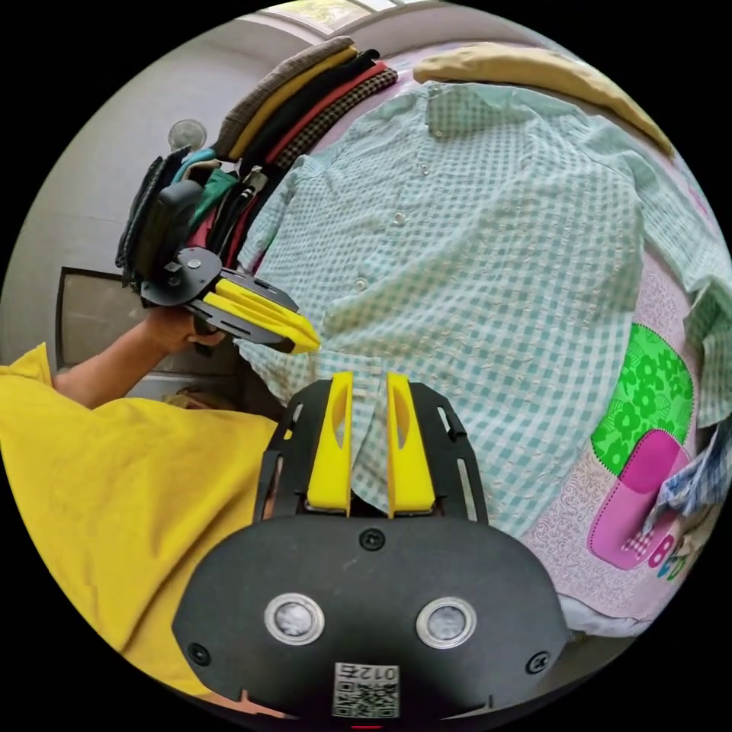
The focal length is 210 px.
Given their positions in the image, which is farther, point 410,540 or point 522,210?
point 522,210

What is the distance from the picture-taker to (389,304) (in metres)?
0.239

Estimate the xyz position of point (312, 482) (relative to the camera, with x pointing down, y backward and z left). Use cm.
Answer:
(3.5, -6.3, 1.8)

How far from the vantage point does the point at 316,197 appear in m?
0.364

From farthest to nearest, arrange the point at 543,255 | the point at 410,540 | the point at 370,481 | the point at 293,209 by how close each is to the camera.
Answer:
the point at 293,209 > the point at 370,481 > the point at 543,255 > the point at 410,540

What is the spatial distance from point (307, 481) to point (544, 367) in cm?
19.3

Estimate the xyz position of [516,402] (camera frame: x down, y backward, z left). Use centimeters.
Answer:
(2.5, -15.5, -12.9)

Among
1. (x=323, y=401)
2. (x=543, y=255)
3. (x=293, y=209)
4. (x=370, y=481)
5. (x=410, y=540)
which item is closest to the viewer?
(x=410, y=540)

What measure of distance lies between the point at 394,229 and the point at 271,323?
210mm

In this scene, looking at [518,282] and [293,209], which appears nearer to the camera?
[518,282]

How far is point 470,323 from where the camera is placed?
18.6 cm

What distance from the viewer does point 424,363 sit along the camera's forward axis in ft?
0.696

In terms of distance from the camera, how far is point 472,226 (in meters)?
0.183

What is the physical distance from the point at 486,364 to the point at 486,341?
0.021 meters

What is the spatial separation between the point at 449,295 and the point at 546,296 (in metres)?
0.096

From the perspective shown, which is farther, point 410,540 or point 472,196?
point 472,196

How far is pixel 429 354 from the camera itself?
0.209 meters

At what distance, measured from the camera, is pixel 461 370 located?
189 millimetres

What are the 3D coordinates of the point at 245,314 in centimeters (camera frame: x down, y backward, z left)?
(-5.0, -15.7, 10.1)

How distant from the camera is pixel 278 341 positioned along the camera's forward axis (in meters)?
0.164

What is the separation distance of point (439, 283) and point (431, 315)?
0.122ft

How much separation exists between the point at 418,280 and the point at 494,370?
12.5cm

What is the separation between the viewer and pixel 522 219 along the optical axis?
0.488ft
